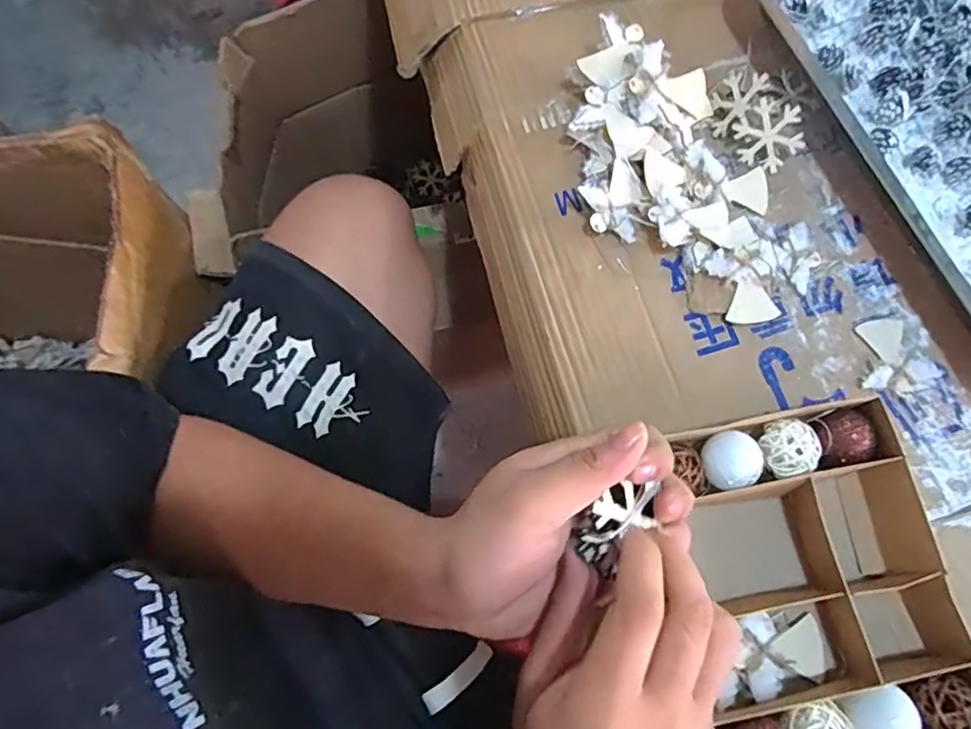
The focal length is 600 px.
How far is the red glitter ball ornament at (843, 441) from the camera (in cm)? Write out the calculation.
Edges: (821, 446), (875, 430)
Physical size ≈ 3.8 cm
Apparent size = sqrt((875 - 821)^2 + (446 - 430)^2) = 56 px
Distance = focal length * physical size / apparent size = 600 * 3.8 / 56 = 40.7 cm
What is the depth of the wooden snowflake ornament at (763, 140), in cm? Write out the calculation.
Edges: (769, 97), (769, 172)
Physical size ≈ 6.1 cm
Apparent size = 172 - 97 = 75 px
Distance = focal length * physical size / apparent size = 600 * 6.1 / 75 = 48.8 cm
